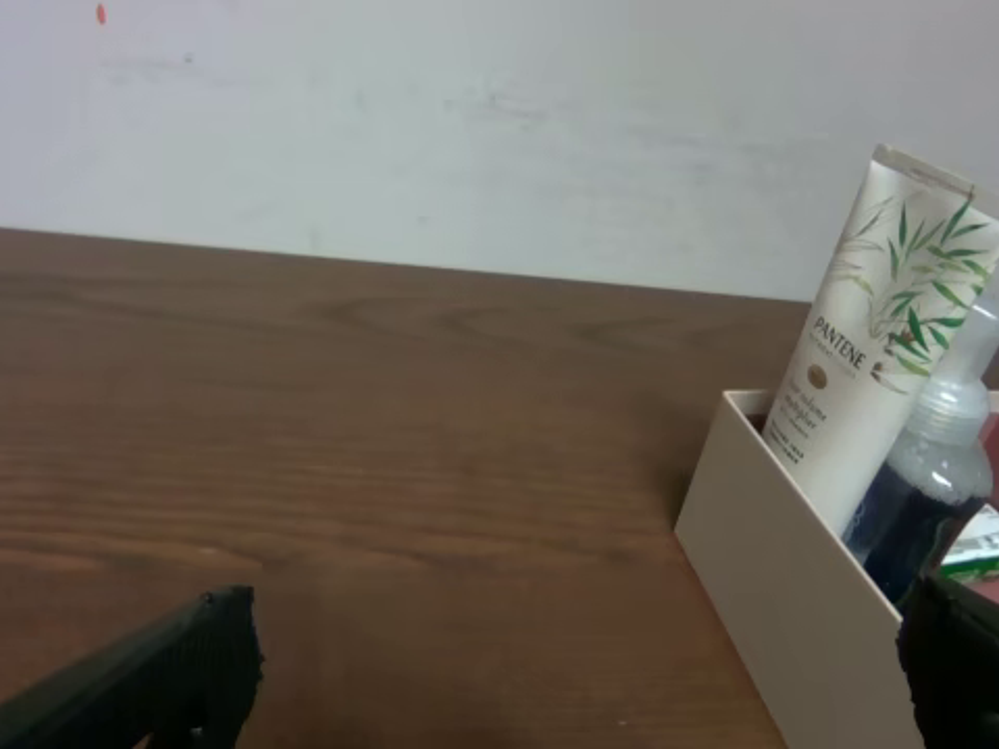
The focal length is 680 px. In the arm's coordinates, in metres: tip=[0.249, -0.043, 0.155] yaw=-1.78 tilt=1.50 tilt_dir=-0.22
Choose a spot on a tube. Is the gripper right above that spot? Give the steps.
Tube: at (875, 336)
Spot straight below the gripper: below the image
Error right in the image ≈ 0.118 m
Error up in the image ≈ 0.156 m
Image right, in the arm's axes = (cos(yaw), sin(yaw)) = (cos(-1.78), sin(-1.78)) = (-0.208, -0.978)
Image up, in the arm's axes = (-sin(yaw), cos(yaw)) = (0.978, -0.208)
Move = error right · image right + error up · image up = 0.118 · (-0.208, -0.978) + 0.156 · (0.978, -0.208) = (0.128, -0.148) m
Target = tip + move = (0.249, -0.043) + (0.128, -0.148) = (0.377, -0.191) m
Distance to move = √(0.128² + (-0.148)²) = 0.196 m
Lined up (within 0.02 m)? 0.196 ≥ 0.02, so no
